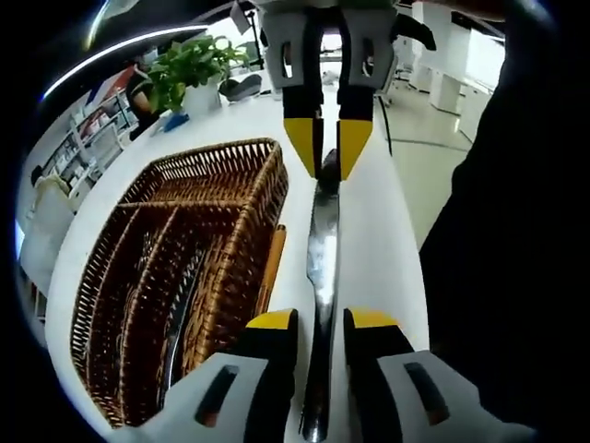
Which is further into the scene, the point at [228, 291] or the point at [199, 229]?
point at [199, 229]
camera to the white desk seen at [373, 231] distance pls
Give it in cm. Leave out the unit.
17
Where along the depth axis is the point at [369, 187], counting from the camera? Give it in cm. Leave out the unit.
21
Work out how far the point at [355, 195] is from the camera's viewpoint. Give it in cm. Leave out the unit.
20
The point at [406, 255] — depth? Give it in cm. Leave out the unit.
16
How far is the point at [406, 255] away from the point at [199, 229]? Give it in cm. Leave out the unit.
20
